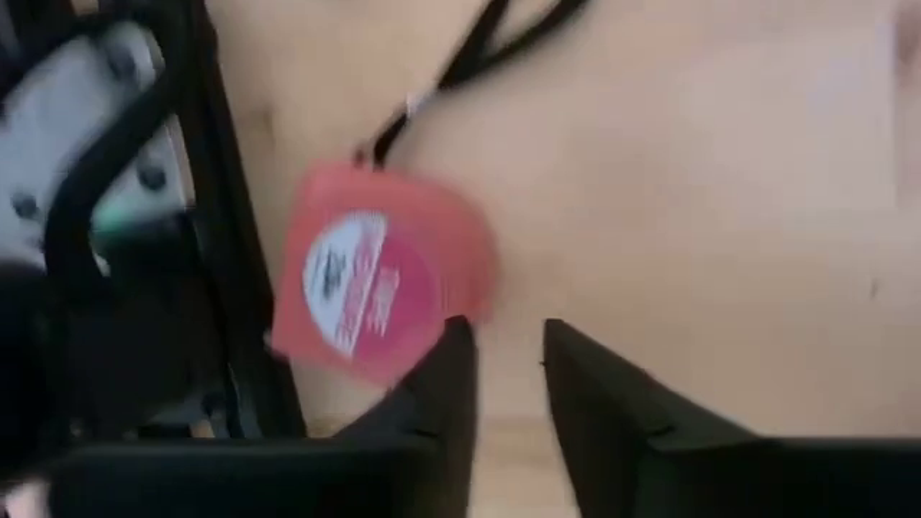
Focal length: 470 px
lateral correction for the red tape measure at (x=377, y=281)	left
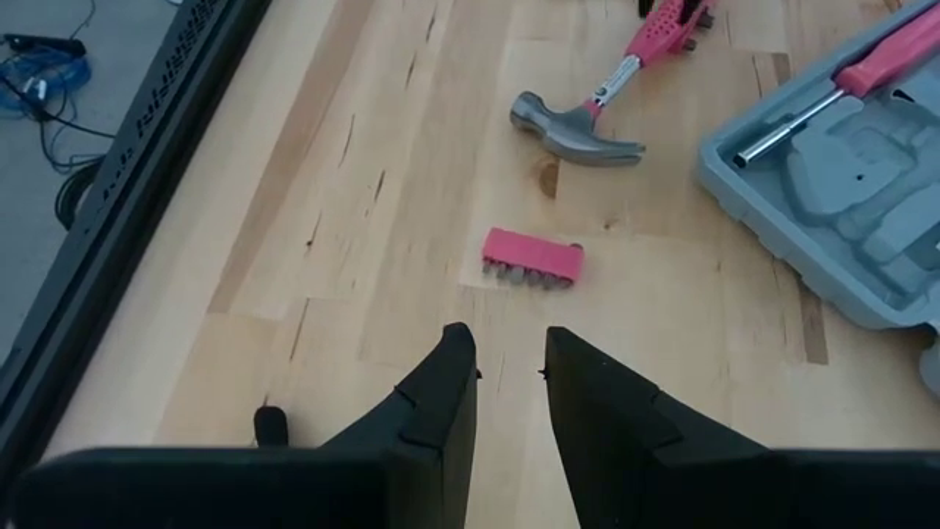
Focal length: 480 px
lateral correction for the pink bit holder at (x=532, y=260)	right
